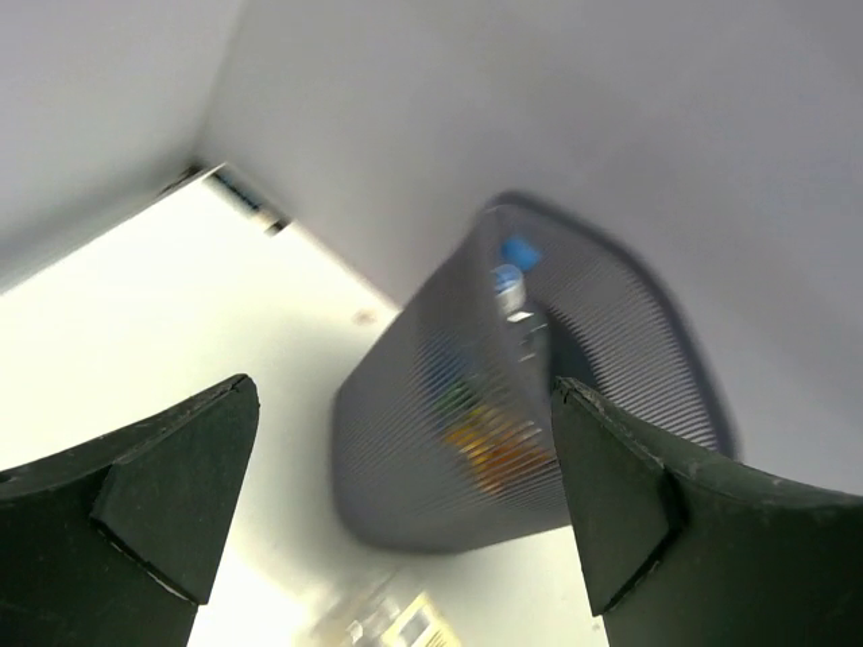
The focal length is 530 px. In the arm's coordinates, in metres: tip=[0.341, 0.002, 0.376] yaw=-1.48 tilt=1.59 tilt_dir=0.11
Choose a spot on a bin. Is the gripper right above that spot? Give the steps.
Bin: at (445, 461)
Spot straight below the gripper: (118, 623)
Offset right in the picture ≈ 0.149 m
Offset up in the picture ≈ 0.093 m
Picture right, in the arm's axes = (cos(yaw), sin(yaw)) = (cos(-1.48), sin(-1.48)) = (0.091, -0.996)
Picture up, in the arm's axes = (-sin(yaw), cos(yaw)) = (0.996, 0.091)
Move = offset right * picture right + offset up * picture up = 0.149 * (0.091, -0.996) + 0.093 * (0.996, 0.091) = (0.106, -0.140) m
Target = tip + move = (0.341, 0.002) + (0.106, -0.140) = (0.447, -0.138) m
Length of the move = sqrt(0.106^2 + (-0.140)^2) = 0.176 m
Lined up (within 0.02 m)? 0.176 >= 0.02, so no
